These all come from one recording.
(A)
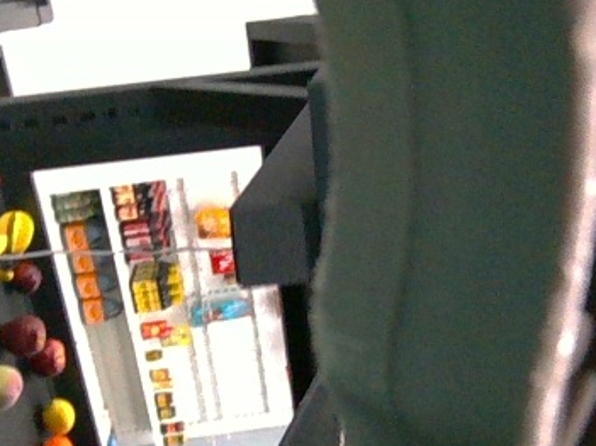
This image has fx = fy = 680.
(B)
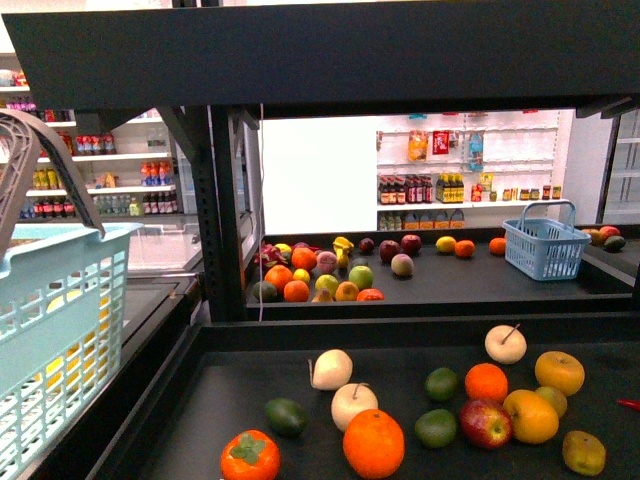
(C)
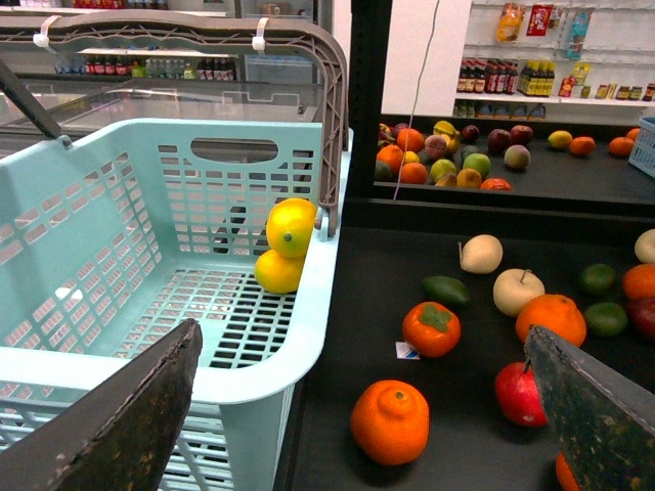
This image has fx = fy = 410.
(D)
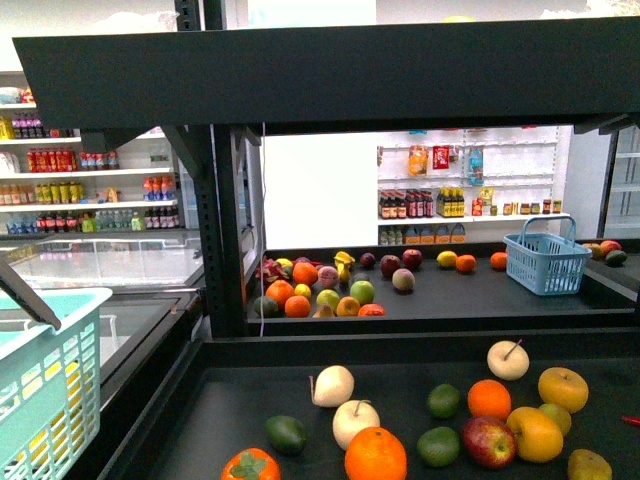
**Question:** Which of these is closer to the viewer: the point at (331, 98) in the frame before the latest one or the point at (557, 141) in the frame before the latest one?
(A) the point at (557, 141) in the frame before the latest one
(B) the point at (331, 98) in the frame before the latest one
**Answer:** B

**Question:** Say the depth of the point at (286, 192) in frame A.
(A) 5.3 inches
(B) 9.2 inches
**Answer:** B

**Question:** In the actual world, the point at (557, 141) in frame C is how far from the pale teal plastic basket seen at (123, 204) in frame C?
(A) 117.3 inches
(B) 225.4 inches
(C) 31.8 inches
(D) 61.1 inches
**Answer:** D

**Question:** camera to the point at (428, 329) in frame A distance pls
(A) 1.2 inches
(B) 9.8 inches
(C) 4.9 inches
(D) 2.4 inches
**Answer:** D

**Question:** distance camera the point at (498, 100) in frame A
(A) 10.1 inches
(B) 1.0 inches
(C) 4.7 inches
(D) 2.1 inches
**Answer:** D

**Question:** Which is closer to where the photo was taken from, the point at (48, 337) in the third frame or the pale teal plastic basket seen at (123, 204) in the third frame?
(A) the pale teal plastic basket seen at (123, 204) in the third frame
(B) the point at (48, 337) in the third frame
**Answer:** B

